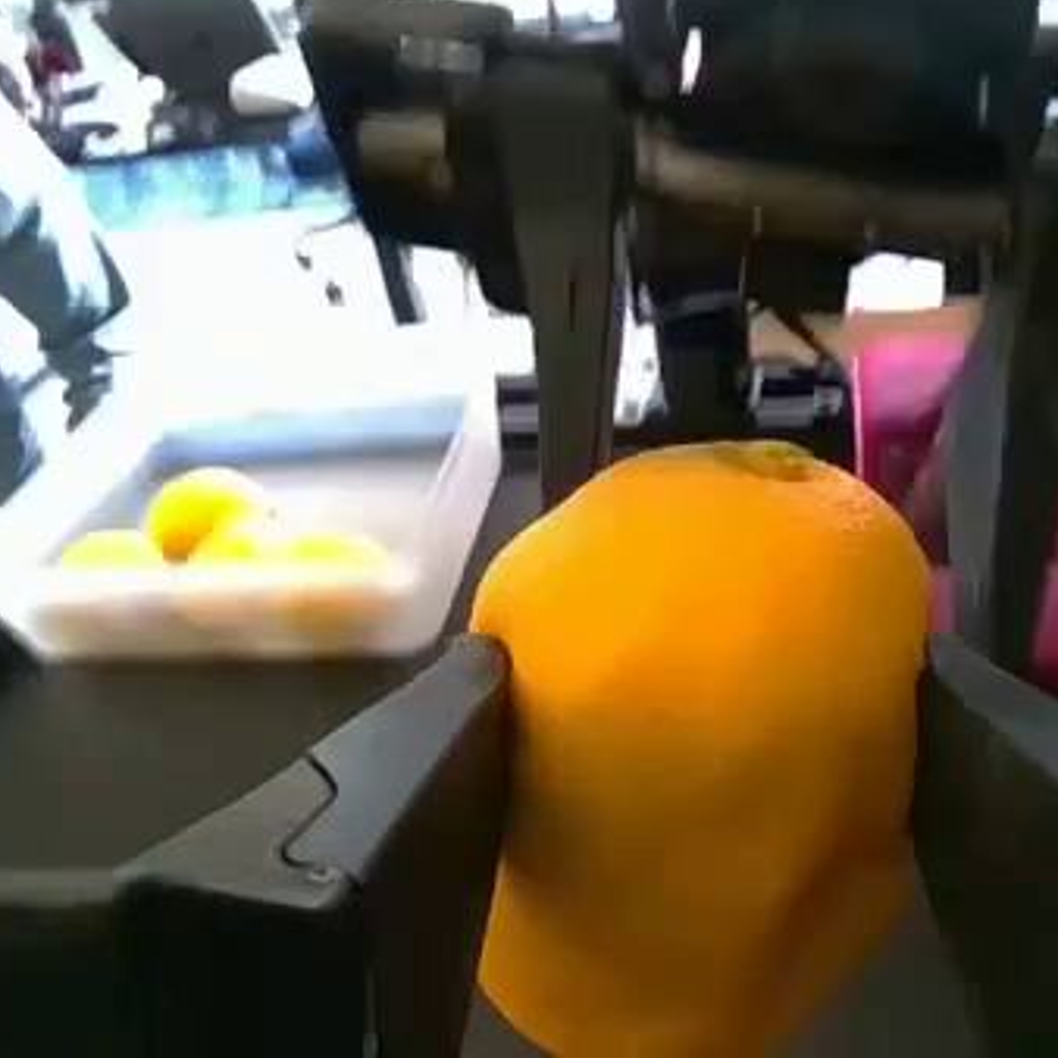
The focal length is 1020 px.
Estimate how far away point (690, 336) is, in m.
0.58
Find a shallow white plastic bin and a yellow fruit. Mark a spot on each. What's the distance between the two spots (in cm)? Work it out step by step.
Shallow white plastic bin: at (374, 467), depth ≈ 64.0 cm
Yellow fruit: at (208, 496), depth ≈ 55.4 cm
Difference in the image plane ≈ 7.3 cm
Depth difference = 64.0 - 55.4 = 8.6 cm
Straight-line distance = sqrt(difference in the image plane^2 + depth difference^2) = sqrt(7.3^2 + 8.6^2) = 11.3 cm
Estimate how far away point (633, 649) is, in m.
0.09
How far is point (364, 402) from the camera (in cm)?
65.1
